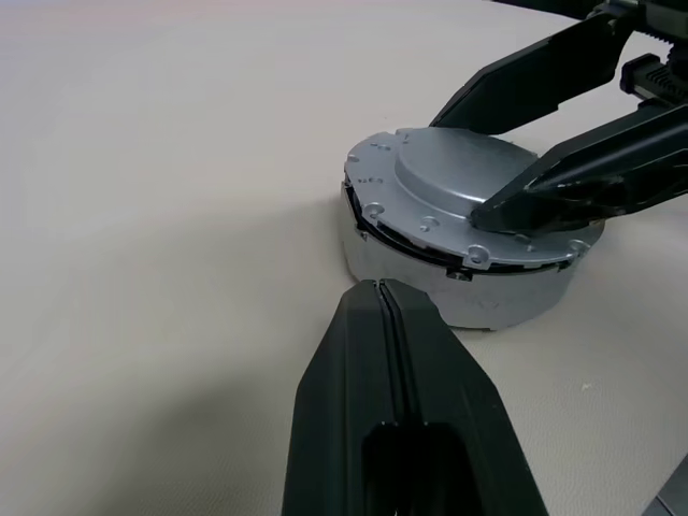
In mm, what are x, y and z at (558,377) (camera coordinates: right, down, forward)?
(68, 38, 137)

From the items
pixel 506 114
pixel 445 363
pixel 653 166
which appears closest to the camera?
pixel 445 363

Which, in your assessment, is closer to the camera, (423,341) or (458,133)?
(423,341)

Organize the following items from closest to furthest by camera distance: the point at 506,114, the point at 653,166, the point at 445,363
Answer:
1. the point at 445,363
2. the point at 653,166
3. the point at 506,114

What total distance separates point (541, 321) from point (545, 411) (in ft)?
0.120

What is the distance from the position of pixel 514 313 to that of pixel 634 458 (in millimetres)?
51

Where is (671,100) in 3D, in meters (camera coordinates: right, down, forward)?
(0.100, -0.050, 0.130)

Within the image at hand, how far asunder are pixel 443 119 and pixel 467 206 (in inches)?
2.36

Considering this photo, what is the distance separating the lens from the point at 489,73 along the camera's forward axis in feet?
0.523

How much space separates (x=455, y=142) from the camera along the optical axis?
6.36 inches

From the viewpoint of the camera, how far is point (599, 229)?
0.137 m

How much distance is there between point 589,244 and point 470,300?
0.040 meters

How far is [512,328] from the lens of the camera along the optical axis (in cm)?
15.1

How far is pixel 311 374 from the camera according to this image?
67 millimetres

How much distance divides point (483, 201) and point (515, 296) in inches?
1.24

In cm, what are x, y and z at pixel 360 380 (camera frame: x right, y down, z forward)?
(0.2, 1.7, 6.1)

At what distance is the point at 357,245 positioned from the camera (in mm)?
145

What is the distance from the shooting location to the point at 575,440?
0.122 metres

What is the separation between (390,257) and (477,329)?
45mm

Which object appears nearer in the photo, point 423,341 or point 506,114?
point 423,341

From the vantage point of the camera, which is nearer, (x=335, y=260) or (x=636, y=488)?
(x=636, y=488)

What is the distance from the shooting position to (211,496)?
103 mm

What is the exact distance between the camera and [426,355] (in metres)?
0.065
